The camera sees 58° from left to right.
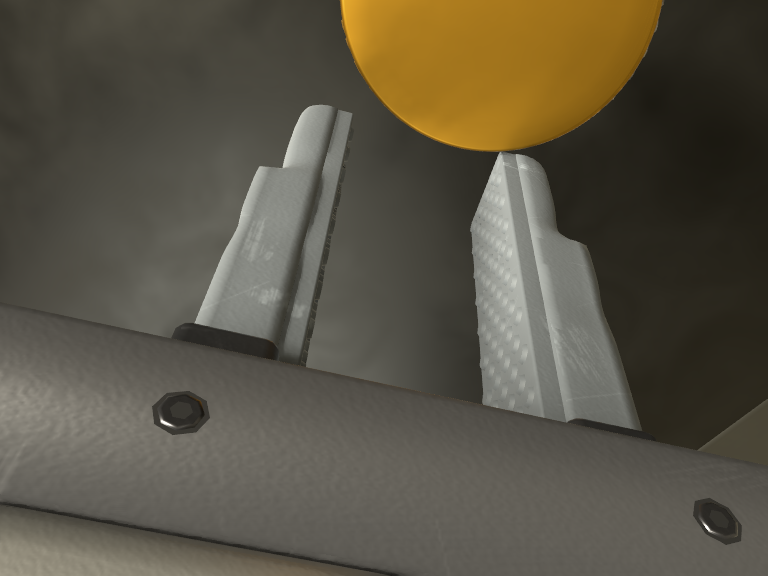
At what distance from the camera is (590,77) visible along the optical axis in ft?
0.435

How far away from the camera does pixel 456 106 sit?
5.50 inches

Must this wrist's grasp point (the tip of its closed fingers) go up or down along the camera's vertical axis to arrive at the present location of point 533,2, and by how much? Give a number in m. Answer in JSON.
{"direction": "up", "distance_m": 0.027}

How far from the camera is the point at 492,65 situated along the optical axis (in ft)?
0.440

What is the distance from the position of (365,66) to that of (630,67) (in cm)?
5.1

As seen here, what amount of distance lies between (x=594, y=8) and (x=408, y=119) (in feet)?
0.133

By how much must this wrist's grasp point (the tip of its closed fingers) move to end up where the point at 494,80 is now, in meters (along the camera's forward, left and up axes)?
(-0.015, -0.015, 0.015)

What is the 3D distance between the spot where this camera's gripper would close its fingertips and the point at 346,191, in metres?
0.165

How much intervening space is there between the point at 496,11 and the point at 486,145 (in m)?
0.026

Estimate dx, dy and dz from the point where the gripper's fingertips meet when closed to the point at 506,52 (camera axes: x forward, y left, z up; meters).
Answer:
(-0.018, -0.017, 0.020)

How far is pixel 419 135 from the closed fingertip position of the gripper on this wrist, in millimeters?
148

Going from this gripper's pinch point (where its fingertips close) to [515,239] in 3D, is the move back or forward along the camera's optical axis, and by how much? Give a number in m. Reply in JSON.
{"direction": "back", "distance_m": 0.030}

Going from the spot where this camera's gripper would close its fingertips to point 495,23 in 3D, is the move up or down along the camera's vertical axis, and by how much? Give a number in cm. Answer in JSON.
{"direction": "up", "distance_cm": 2.4}

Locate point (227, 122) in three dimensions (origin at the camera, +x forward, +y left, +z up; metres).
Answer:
(0.303, 0.069, 0.072)

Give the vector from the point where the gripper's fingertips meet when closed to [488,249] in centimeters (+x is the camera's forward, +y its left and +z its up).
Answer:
(-1.4, -1.4, -1.8)

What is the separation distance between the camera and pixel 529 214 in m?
0.127

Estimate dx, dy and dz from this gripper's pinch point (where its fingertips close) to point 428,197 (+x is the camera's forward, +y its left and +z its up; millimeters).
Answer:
(158, -13, 15)

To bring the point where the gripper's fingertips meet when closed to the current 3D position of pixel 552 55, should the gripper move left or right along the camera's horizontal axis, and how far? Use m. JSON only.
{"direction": "right", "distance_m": 0.025}

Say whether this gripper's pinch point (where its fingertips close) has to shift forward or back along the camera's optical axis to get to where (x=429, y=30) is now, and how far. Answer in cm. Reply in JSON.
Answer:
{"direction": "back", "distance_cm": 1.8}

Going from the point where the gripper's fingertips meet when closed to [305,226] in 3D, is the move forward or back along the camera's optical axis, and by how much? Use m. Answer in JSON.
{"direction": "back", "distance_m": 0.044}
